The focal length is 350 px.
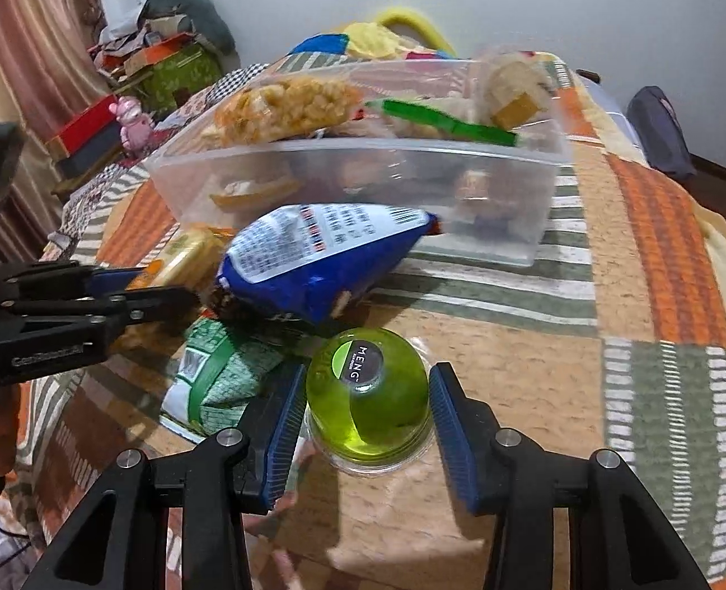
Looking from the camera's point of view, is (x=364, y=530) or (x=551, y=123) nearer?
(x=364, y=530)

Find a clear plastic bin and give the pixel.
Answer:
(487, 181)

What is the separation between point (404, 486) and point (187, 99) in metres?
1.45

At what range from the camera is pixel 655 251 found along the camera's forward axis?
0.15 m

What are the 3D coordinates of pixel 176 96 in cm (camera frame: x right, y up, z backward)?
(-73.5, 77.5, -105.0)

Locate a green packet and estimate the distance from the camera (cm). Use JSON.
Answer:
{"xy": [219, 371], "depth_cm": 13.4}

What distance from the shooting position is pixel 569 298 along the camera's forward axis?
15.1 cm

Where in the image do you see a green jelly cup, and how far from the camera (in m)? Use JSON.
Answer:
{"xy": [370, 399], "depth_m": 0.109}

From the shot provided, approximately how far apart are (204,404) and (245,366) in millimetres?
25

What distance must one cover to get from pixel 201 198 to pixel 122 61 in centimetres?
179.5

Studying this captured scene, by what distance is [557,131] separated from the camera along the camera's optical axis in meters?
0.12

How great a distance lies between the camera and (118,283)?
0.17 m

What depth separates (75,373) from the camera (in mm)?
189

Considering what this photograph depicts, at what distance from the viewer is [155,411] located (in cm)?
15.1

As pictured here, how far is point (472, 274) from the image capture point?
173 mm

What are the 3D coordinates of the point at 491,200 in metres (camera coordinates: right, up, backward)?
(0.057, 0.042, -0.143)

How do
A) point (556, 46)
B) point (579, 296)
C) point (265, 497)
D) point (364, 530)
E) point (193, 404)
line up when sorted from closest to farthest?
point (265, 497) < point (364, 530) < point (193, 404) < point (579, 296) < point (556, 46)

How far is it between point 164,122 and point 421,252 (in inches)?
47.87

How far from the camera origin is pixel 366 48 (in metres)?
0.65

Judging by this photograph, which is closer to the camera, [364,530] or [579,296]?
[364,530]
